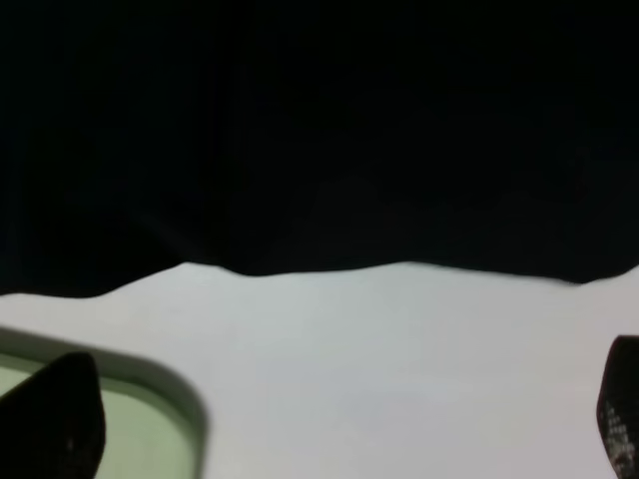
What depth does the camera see the spot at column 510, row 396 at? No need to be exact. Write numbers in words. Twenty-six centimetres.
camera to the spot at column 292, row 328 distance pls
No need to be exact. Write numbers in words. Twenty-five centimetres.
If I drew a straight line from the spot at column 450, row 359 to the spot at column 379, row 167, how long would it be? No need to be exact. Write numbers in words. Nine centimetres.
Report the point-to-point distance between the spot at column 292, row 328 and the spot at column 330, row 457. No need to be exact. Write numbers in words. Seven centimetres.
From the camera, how far is the spot at column 330, row 457? No need to be exact. Write numbers in words. Twenty-eight centimetres.
